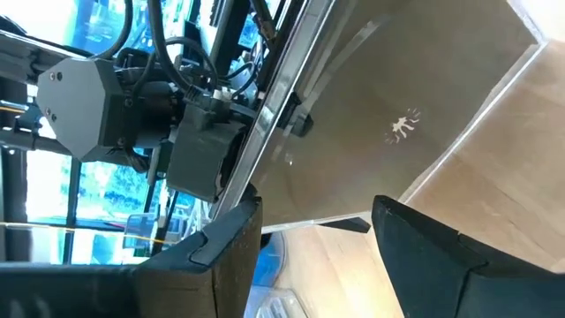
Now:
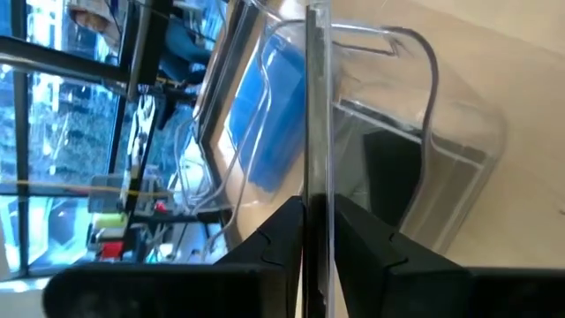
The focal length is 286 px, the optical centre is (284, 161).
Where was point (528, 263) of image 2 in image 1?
out of view
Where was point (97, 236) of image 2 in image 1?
hidden
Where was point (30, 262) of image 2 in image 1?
hidden
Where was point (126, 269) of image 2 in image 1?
on the gripper
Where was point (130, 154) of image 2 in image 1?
[160, 202]
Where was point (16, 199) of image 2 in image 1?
[64, 229]
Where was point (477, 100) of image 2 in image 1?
out of view
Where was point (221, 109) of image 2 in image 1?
hidden
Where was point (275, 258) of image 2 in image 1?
on the gripper
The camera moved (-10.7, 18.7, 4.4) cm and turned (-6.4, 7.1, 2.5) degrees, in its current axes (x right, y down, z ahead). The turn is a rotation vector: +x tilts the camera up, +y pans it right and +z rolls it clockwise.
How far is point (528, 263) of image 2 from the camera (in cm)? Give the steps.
In image 1: out of view, so can't triangulate
Estimated depth: about 16.2 cm
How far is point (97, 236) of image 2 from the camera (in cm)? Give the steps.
In image 1: hidden, so can't triangulate
Estimated depth: about 231.3 cm
